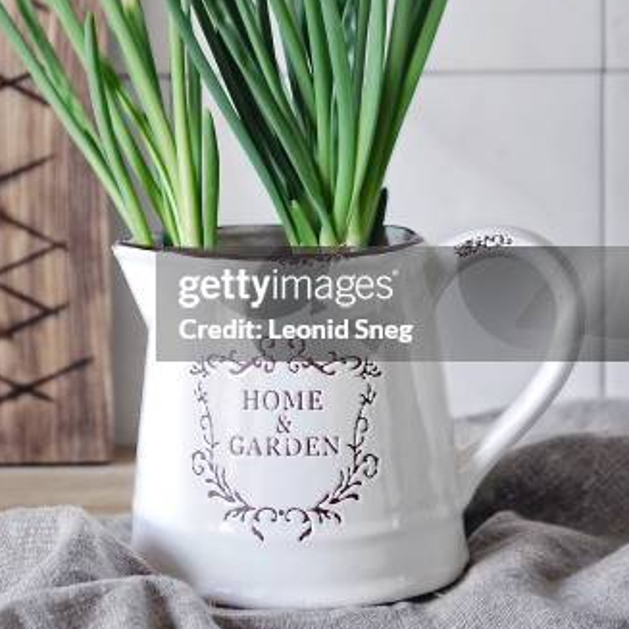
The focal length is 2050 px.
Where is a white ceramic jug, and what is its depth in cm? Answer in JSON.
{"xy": [329, 458], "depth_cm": 76.7}
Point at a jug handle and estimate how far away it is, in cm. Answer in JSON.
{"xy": [545, 372], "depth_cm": 80.0}
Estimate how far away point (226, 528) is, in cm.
77.3
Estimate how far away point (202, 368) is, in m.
0.778
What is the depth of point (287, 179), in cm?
80.2
